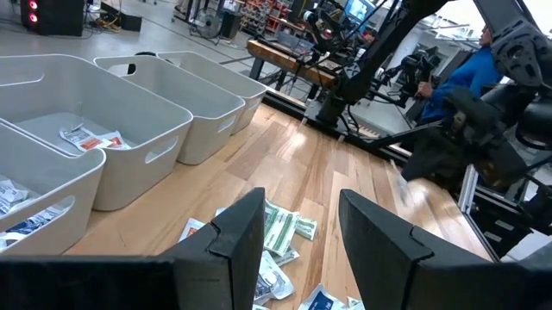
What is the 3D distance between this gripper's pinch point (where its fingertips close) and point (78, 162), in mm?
221

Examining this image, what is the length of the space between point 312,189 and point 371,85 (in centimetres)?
35.9

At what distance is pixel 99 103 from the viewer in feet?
1.253

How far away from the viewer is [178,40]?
153.19 inches

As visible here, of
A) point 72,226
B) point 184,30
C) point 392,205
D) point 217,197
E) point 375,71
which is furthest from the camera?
point 184,30

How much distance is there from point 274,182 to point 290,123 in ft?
0.968

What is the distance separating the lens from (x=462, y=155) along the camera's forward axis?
1.204 feet

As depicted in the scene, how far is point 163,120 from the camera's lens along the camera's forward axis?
367 millimetres

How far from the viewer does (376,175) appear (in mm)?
646

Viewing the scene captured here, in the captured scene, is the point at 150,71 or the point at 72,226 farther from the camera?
the point at 150,71

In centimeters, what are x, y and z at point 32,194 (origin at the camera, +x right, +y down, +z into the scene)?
(-23.5, 3.5, 26.4)

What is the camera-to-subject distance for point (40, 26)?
2.557 meters

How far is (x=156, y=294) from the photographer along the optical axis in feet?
0.116

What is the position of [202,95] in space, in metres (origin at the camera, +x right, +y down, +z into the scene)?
(-0.133, -0.109, 0.487)

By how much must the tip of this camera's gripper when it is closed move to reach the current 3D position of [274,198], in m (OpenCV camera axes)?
(-0.016, 0.041, 0.304)

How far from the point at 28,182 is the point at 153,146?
0.119 m

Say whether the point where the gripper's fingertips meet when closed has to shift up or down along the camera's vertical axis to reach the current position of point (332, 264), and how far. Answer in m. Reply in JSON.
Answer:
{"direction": "down", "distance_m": 0.112}

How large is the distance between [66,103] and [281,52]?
1085 millimetres

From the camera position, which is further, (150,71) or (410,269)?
(150,71)

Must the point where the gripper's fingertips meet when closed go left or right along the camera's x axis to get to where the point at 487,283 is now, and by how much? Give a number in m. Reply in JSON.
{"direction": "right", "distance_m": 0.020}

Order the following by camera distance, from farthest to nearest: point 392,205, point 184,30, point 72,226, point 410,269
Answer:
1. point 184,30
2. point 392,205
3. point 72,226
4. point 410,269

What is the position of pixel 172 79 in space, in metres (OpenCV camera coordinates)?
(-0.189, -0.138, 0.494)

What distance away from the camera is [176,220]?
308mm

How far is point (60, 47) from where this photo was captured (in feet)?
8.248

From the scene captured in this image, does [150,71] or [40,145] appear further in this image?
[150,71]

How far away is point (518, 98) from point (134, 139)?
1.690 ft

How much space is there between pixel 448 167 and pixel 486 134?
6.1 centimetres
